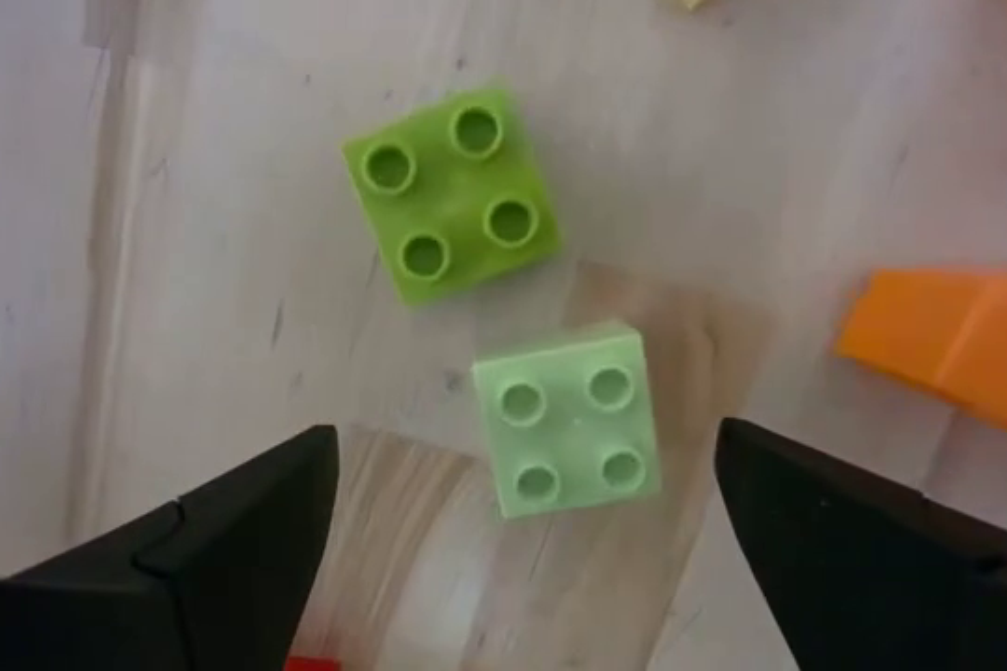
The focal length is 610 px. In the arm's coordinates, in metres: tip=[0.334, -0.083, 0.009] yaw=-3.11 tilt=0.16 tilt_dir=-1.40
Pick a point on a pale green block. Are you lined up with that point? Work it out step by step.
Pale green block: pixel (564, 420)
Spot straight below the gripper: (527, 438)
Error right in the image ≈ 0.007 m
Error up in the image ≈ 0.004 m
Image right, in the arm's axes = (cos(yaw), sin(yaw)) = (cos(-3.11), sin(-3.11)) = (-1.000, -0.032)
Image up, in the arm's axes = (-sin(yaw), cos(yaw)) = (0.032, -1.000)
Move = error right × image right + error up × image up = 0.007 × (-1.000, -0.032) + 0.004 × (0.032, -1.000) = (-0.007, -0.004) m
Target = tip + move = (0.334, -0.083) + (-0.007, -0.004) = (0.327, -0.087) m
Distance to move = √((-0.007)² + (-0.004)²) = 0.008 m
Lined up (within 0.02 m)? 0.008 < 0.02, so yes
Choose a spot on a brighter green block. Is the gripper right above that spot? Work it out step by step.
Brighter green block: pixel (450, 198)
Spot straight below the gripper: (527, 438)
Error right in the image ≈ -0.014 m
Error up in the image ≈ 0.044 m
Image right, in the arm's axes = (cos(yaw), sin(yaw)) = (cos(-3.11), sin(-3.11)) = (-1.000, -0.032)
Image up, in the arm's axes = (-sin(yaw), cos(yaw)) = (0.032, -1.000)
Move = error right × image right + error up × image up = -0.014 × (-1.000, -0.032) + 0.044 × (0.032, -1.000) = (0.015, -0.044) m
Target = tip + move = (0.334, -0.083) + (0.015, -0.044) = (0.349, -0.127) m
Distance to move = √(0.015² + (-0.044)²) = 0.046 m
Lined up (within 0.02 m)? 0.046 ≥ 0.02, so no
